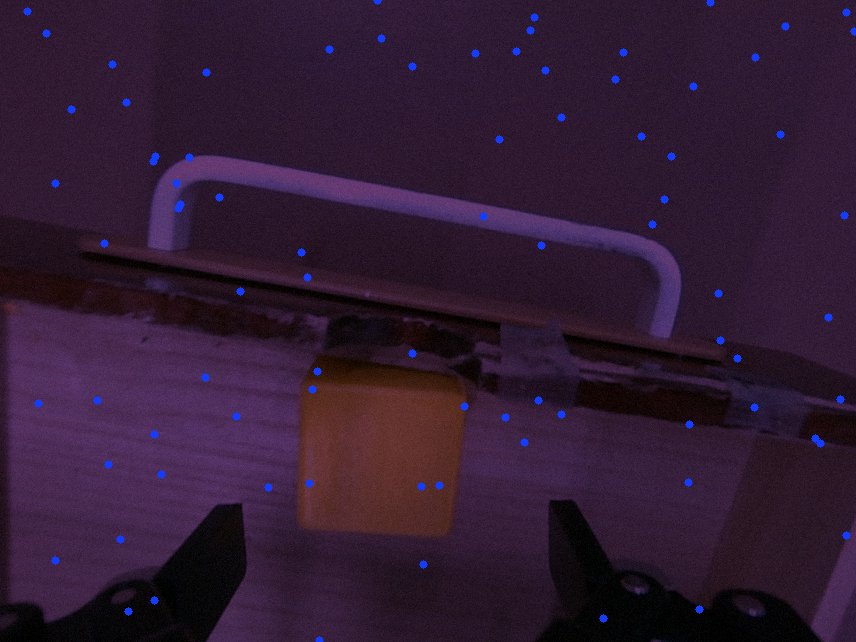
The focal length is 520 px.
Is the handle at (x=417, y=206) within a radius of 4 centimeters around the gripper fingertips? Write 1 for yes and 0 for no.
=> 0
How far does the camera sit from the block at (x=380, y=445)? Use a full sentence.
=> The block at (x=380, y=445) has a depth from the camera of 15.0 centimeters.
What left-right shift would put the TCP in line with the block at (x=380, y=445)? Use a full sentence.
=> Lining my fingers up with the block at (x=380, y=445) takes a sideways move of 0.4 centimeters to the left.
